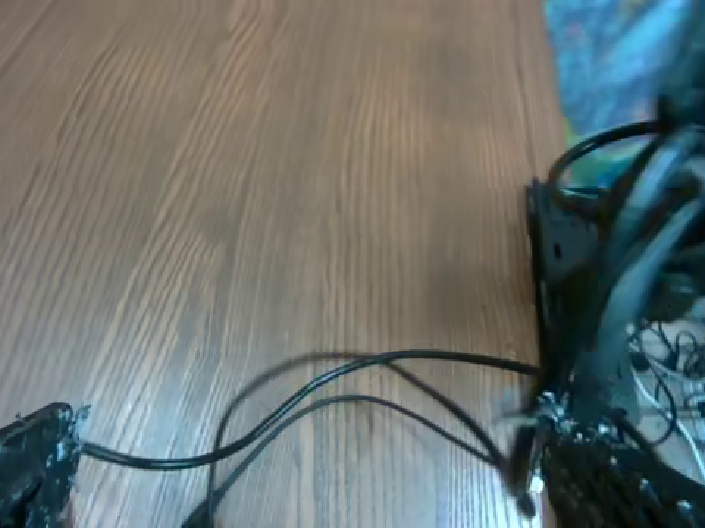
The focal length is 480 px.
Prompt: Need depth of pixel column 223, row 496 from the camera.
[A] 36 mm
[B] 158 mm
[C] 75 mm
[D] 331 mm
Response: D

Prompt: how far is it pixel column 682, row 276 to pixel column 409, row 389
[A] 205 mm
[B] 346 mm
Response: A

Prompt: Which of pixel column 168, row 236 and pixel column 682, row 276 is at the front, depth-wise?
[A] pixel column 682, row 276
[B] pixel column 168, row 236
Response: A

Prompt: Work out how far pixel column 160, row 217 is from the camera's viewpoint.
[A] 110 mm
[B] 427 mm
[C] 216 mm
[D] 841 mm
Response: B

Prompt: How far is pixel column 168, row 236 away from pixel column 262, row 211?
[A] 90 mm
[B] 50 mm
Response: A

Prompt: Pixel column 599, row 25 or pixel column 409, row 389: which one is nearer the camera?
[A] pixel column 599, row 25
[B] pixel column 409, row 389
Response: B

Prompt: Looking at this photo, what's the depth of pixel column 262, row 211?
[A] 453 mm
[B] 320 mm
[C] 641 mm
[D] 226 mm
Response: A

